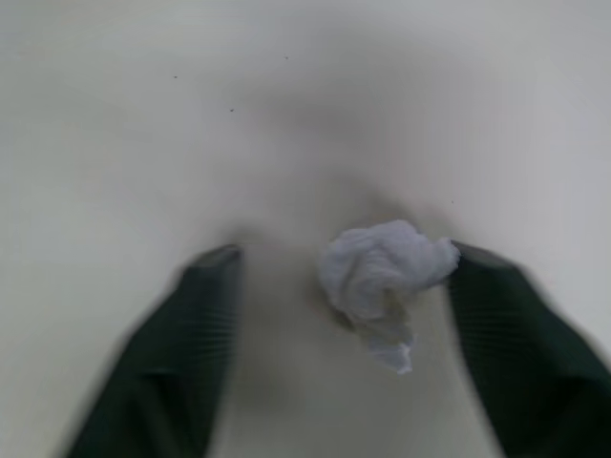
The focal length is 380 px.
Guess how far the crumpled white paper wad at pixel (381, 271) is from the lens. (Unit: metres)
The crumpled white paper wad at pixel (381, 271) sits about 0.090 m away.
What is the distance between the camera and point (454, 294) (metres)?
About 0.087 m.
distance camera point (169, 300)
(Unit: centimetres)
About 7.2 cm from the camera.
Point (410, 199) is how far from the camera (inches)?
Approximately 4.6 in.
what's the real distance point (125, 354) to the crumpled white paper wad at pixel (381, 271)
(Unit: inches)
Estimated: 2.2 in.
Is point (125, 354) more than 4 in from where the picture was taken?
Nope
